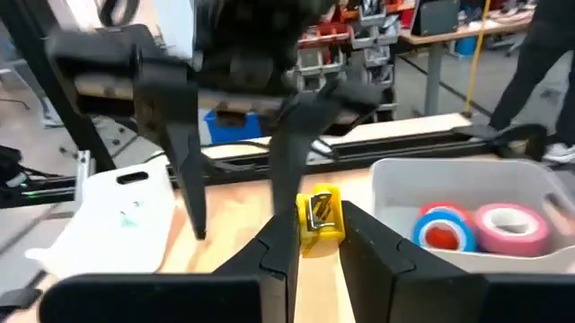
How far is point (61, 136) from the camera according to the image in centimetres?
361.9

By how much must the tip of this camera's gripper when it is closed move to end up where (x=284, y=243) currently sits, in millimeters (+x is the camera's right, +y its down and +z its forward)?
(-12, 1, -38)

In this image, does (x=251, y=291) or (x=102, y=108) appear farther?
(x=102, y=108)

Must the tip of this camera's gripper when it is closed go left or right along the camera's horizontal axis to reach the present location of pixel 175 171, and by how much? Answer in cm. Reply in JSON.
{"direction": "left", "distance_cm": 7.0}

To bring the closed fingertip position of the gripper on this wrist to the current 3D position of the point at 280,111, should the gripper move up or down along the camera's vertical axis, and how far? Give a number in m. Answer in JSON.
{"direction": "up", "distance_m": 0.053}

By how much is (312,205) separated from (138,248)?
1.154 feet

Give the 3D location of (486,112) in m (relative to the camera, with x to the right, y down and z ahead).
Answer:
(1.723, -0.448, 2.518)

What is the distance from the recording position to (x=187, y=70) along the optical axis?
0.154 meters

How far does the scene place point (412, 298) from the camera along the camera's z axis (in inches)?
2.04

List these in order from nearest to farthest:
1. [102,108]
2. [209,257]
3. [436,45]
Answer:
[102,108] → [209,257] → [436,45]

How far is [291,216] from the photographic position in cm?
9.0

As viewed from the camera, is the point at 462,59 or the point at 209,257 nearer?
the point at 209,257

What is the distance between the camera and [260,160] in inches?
22.89

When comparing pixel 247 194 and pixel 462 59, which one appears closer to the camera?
pixel 247 194

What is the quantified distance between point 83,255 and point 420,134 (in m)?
0.577

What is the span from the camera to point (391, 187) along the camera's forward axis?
1.341 feet

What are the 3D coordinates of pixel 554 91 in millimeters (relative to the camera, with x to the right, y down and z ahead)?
(2388, -648, 2595)

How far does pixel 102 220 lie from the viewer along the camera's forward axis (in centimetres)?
47.1

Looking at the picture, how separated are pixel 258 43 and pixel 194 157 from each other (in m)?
0.074

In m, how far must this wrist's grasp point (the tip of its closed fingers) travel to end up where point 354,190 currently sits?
0.389

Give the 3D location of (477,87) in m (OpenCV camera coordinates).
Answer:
(1.976, -0.802, 3.026)

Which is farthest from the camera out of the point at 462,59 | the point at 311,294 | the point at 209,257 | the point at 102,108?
the point at 462,59

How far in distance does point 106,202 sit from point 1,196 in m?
0.311

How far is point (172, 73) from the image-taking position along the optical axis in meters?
0.150

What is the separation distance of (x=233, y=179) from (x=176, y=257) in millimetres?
185

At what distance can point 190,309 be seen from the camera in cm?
3.6

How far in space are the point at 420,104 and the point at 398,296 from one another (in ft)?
9.683
